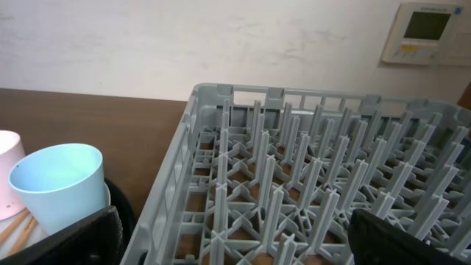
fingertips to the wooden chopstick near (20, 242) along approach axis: 11cm.
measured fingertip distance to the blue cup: 26cm.
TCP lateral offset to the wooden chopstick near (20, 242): 23cm to the left.
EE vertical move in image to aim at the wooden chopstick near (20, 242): Down.
